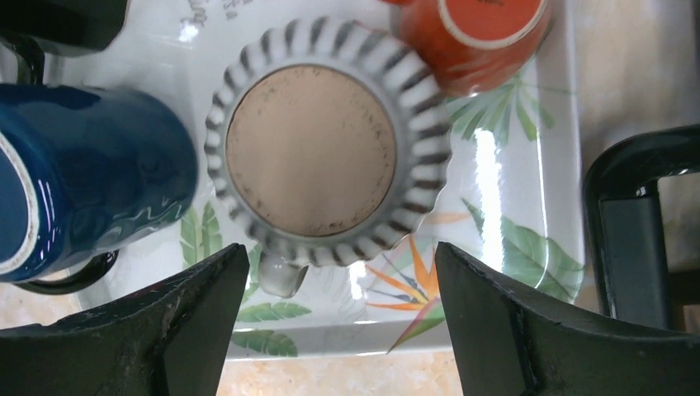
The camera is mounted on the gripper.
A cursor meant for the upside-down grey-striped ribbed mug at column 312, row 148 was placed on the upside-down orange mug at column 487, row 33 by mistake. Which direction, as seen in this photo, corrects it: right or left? left
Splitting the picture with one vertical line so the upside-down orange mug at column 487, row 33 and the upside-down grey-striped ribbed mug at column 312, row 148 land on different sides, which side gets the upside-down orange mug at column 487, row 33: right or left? right
